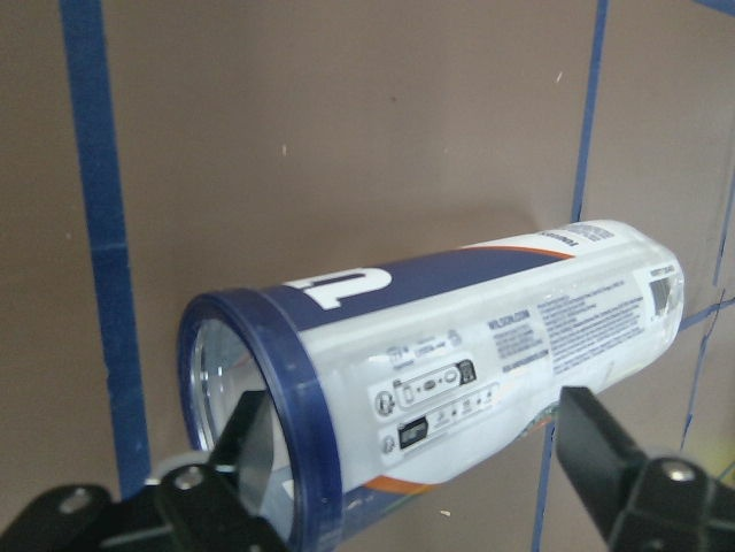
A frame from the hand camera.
### How far is the spot at pixel [12, 154] from where the picture was taken?
A. 13.3 centimetres
B. 28.3 centimetres
C. 60.1 centimetres
A. 13.3 centimetres

### Which one is farther, camera-wise: the spot at pixel [32, 214] or the spot at pixel [640, 185]?
A. the spot at pixel [640, 185]
B. the spot at pixel [32, 214]
A. the spot at pixel [640, 185]

### Which one is closer up, the spot at pixel [488, 275] or the spot at pixel [492, 507]?
A. the spot at pixel [488, 275]
B. the spot at pixel [492, 507]
A. the spot at pixel [488, 275]

### Give an estimate of the distance between the spot at pixel [492, 507] and the spot at pixel [488, 275].
A. 19.8 centimetres
B. 8.5 centimetres
C. 13.0 centimetres
D. 5.6 centimetres
A. 19.8 centimetres

### For this image, determine the depth of the spot at pixel [391, 386].
A. 28.0 centimetres
B. 13.1 centimetres
B. 13.1 centimetres

### Give me the range from the camera to the spot at pixel [286, 362].
A. 12.0 centimetres
B. 18.3 centimetres
C. 7.9 centimetres
A. 12.0 centimetres

### Measure how far the spot at pixel [286, 362] and the spot at pixel [640, 185] are from each other.
A. 15.0 centimetres
B. 7.5 centimetres
C. 30.0 centimetres
C. 30.0 centimetres

